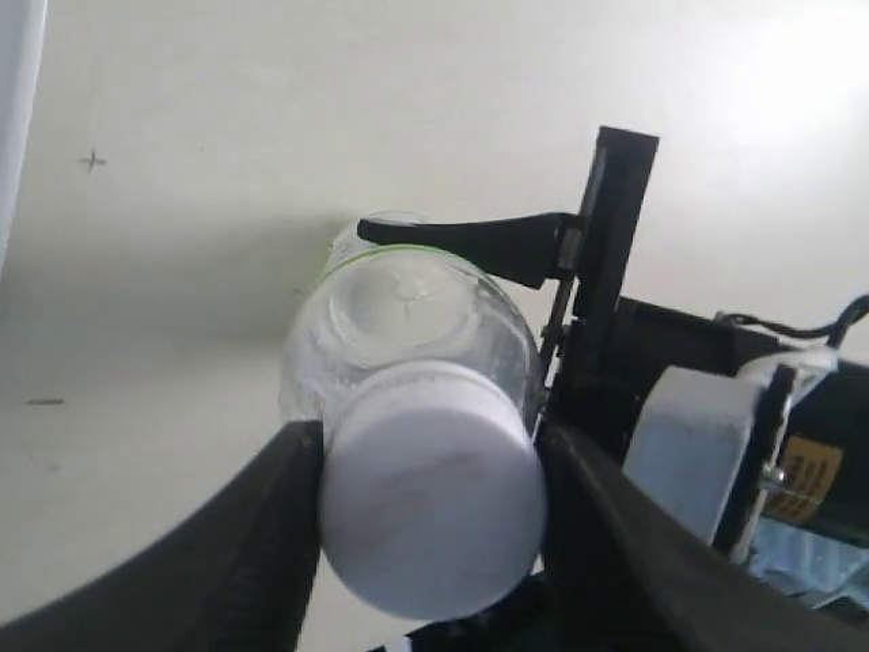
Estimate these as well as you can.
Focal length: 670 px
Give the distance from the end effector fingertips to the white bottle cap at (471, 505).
0.032 metres

